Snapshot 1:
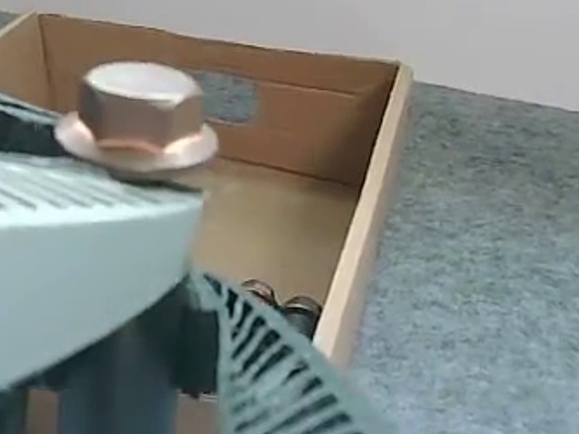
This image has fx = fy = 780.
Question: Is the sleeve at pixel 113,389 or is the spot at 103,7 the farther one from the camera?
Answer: the spot at 103,7

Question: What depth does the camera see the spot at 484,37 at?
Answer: 424 mm

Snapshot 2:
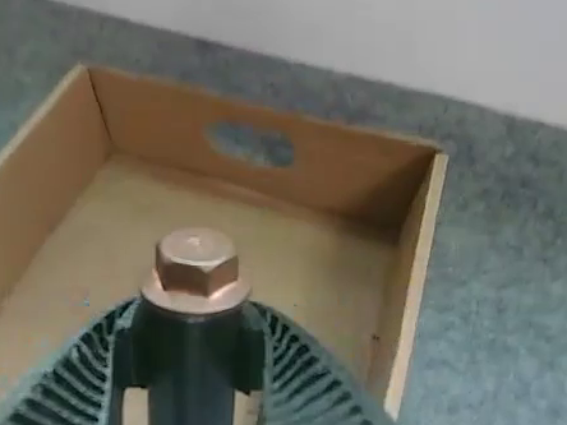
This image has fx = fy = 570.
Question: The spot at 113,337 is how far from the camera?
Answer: 106 mm

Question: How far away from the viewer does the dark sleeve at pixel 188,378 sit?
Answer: 108 mm

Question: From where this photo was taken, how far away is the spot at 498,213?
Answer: 326 mm

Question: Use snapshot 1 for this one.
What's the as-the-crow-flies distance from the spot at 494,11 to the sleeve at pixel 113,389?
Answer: 358 mm

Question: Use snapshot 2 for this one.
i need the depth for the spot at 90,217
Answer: 331 mm

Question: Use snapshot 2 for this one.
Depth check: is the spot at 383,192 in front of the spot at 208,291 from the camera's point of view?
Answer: no

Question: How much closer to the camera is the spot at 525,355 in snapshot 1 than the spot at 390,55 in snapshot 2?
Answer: 84 mm

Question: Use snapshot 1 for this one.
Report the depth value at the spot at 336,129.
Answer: 350 mm

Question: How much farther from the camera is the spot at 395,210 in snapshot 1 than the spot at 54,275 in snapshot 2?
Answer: 53 mm

